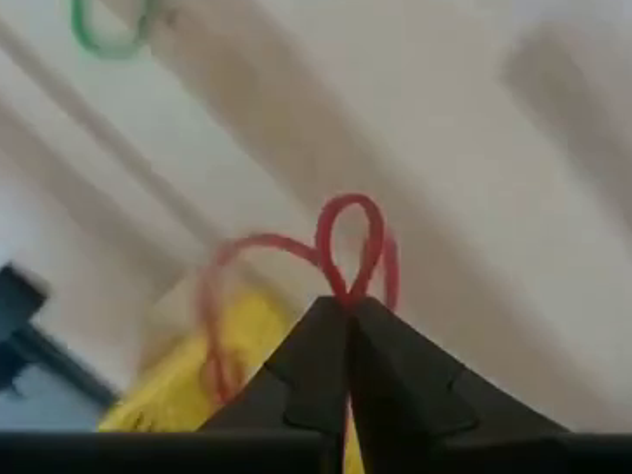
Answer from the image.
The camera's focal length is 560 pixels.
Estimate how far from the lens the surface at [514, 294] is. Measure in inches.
9.9 inches.
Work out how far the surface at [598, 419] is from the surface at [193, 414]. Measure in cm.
19.6 centimeters.
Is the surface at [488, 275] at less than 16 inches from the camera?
Yes.
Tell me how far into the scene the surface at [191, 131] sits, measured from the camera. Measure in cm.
22.2 centimeters.
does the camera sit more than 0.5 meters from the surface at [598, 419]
No.
